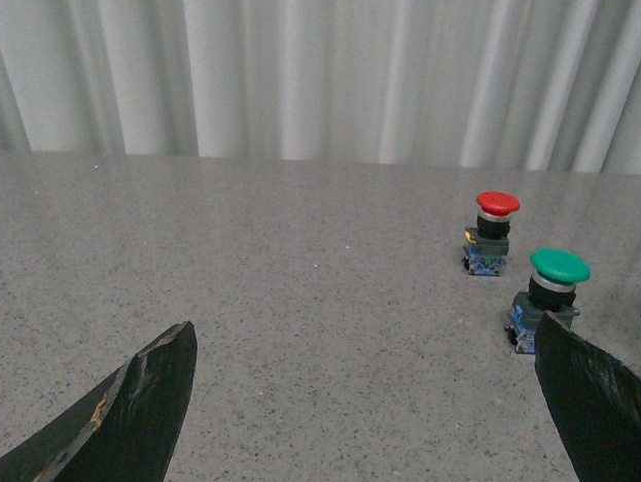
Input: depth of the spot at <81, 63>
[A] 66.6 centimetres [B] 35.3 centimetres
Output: [A]
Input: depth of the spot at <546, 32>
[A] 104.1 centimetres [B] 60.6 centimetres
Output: [B]
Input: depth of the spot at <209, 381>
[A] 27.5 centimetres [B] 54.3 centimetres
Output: [A]
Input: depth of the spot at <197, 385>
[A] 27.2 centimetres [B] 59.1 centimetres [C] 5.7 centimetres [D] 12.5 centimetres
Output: [A]
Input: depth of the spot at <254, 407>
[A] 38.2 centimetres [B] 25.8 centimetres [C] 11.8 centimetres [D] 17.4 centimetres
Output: [B]
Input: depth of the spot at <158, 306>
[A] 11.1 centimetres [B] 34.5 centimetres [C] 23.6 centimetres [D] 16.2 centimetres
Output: [B]
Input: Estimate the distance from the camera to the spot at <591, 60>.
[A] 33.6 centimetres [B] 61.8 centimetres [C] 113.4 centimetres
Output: [B]
